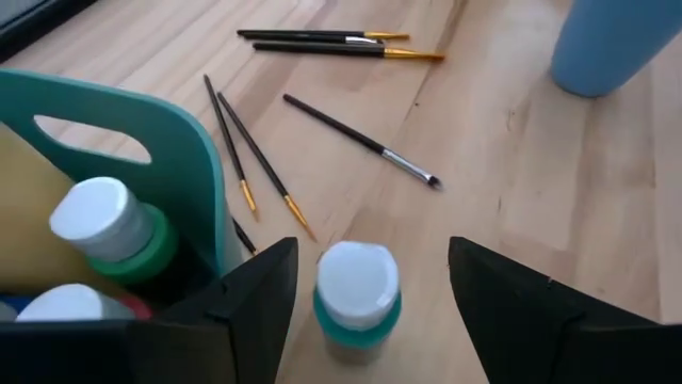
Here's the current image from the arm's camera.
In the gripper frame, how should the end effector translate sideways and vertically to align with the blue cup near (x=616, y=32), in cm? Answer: Right by 18.1 centimetres / up by 8.1 centimetres.
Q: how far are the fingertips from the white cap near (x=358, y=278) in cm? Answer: Around 0.9 centimetres.
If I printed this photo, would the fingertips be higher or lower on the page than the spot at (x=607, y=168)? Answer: Lower.
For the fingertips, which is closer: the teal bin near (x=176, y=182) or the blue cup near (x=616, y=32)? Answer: The teal bin.
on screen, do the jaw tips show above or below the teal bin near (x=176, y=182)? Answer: Below.
